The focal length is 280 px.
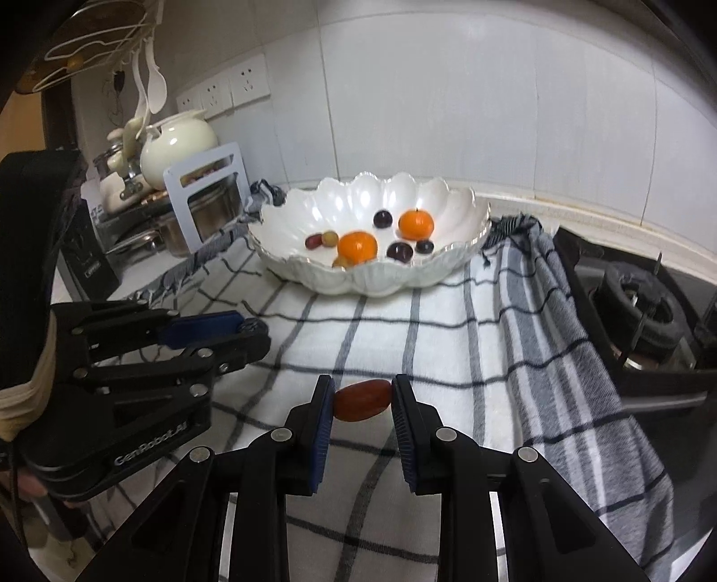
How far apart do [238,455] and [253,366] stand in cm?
16.6

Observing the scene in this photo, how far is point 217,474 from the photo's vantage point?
0.197ft

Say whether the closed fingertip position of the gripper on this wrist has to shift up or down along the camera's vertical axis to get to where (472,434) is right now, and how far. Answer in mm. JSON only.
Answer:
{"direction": "down", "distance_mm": 47}

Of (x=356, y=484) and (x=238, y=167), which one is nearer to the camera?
(x=356, y=484)

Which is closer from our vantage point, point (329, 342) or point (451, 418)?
point (451, 418)

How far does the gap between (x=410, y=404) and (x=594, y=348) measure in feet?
0.519

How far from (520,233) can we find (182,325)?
1.242 ft

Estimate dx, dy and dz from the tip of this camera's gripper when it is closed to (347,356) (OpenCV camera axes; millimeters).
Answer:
(-14, 4, 96)

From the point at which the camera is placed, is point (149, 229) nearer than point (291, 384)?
No

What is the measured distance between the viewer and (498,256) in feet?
1.003

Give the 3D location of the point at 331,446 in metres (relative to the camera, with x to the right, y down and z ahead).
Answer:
(-0.020, 0.091, 0.165)

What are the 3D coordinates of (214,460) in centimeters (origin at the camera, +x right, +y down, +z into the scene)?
(-4.3, 4.5, 6.4)

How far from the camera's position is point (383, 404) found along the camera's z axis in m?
0.113

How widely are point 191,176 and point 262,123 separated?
169mm

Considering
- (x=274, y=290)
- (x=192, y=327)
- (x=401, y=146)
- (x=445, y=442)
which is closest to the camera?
(x=445, y=442)

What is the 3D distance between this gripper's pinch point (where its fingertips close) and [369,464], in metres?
0.066

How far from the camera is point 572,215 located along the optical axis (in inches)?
13.61

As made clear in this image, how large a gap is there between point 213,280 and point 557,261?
412mm

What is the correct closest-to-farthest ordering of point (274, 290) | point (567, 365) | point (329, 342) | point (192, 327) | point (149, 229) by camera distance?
point (192, 327) → point (567, 365) → point (329, 342) → point (274, 290) → point (149, 229)

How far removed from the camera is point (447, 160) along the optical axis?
1.252 feet

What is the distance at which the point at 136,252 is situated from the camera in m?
0.529

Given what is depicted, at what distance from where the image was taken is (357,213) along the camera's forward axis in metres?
0.404

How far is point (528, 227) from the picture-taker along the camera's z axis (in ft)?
1.003

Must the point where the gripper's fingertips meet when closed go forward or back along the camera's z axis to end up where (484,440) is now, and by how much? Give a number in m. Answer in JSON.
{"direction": "forward", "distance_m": 0.022}

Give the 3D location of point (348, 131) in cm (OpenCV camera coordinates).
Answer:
(-2.3, -29.2, 39.1)

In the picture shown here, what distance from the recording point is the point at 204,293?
1.038 ft

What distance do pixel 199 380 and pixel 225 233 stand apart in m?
0.379
